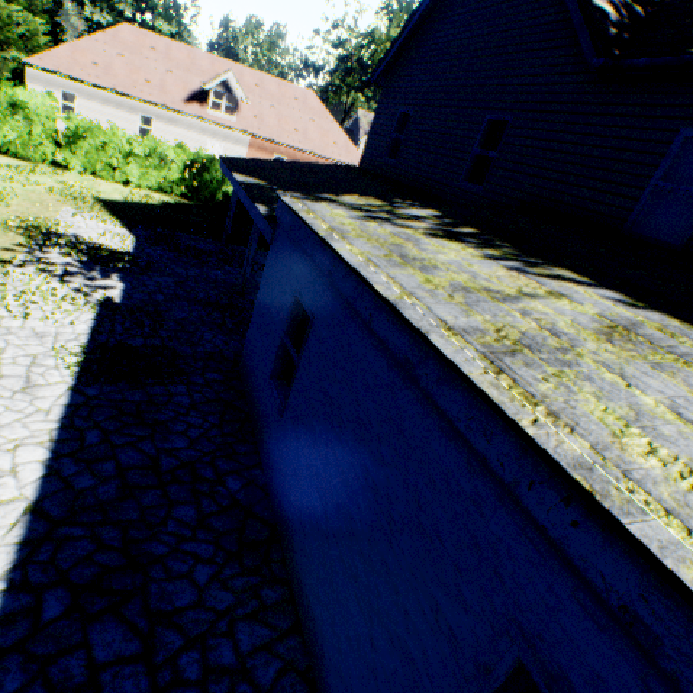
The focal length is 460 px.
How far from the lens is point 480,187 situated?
1144cm

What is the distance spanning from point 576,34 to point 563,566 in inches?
418

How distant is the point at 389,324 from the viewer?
13.0 feet

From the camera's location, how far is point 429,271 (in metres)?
4.71

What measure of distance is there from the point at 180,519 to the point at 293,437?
1688 millimetres

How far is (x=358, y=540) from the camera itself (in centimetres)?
395

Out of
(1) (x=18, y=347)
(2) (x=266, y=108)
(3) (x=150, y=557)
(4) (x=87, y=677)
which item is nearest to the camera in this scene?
(4) (x=87, y=677)

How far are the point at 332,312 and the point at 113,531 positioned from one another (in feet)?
11.4

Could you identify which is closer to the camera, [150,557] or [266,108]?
[150,557]

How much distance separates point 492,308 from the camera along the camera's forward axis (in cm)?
397

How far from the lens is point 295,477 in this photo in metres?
5.51

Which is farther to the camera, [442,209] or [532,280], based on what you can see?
[442,209]

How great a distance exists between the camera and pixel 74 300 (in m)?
9.41

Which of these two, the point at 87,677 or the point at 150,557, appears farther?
the point at 150,557

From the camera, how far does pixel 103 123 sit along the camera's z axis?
104 feet

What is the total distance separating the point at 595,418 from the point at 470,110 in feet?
38.1

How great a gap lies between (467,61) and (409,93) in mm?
2924

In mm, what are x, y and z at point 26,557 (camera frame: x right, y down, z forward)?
(-3207, 2116, 4265)

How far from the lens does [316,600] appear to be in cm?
448

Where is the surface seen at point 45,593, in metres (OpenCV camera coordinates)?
(-2.85, 2.34, 4.03)

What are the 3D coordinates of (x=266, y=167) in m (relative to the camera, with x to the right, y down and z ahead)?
(-2.63, -5.67, 14.84)

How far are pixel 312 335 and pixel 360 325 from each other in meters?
1.27

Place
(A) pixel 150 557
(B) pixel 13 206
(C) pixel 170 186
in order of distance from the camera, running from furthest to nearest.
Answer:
(C) pixel 170 186 > (B) pixel 13 206 > (A) pixel 150 557
